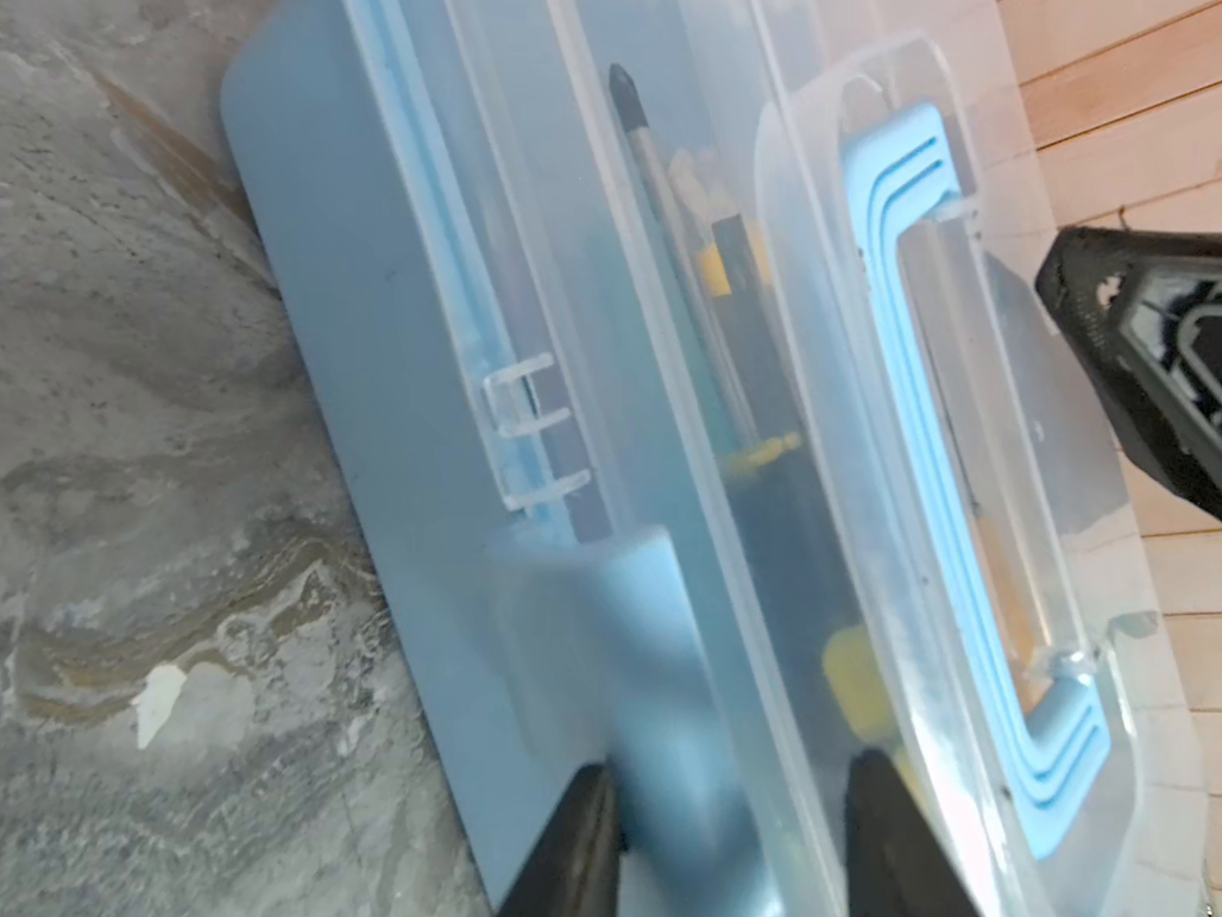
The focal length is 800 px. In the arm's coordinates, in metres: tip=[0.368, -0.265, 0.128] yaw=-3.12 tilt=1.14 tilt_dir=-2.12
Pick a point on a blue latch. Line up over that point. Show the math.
Blue latch: at (663, 693)
Where the gripper would land: (721, 807)
Error right in the image: about -0.007 m
Error up in the image: about 0.011 m
Image right, in the arm's axes = (cos(yaw), sin(yaw)) = (cos(-3.12), sin(-3.12)) = (-1.000, -0.022)
Image up, in the arm's axes = (-sin(yaw), cos(yaw)) = (0.022, -1.000)
Move = error right * image right + error up * image up = -0.007 * (-1.000, -0.022) + 0.011 * (0.022, -1.000) = (0.007, -0.011) m
Target = tip + move = (0.368, -0.265) + (0.007, -0.011) = (0.375, -0.276) m
Length of the move = sqrt(0.007^2 + (-0.011)^2) = 0.013 m
Lined up to begin with (within 0.02 m)? 0.013 < 0.02, so yes
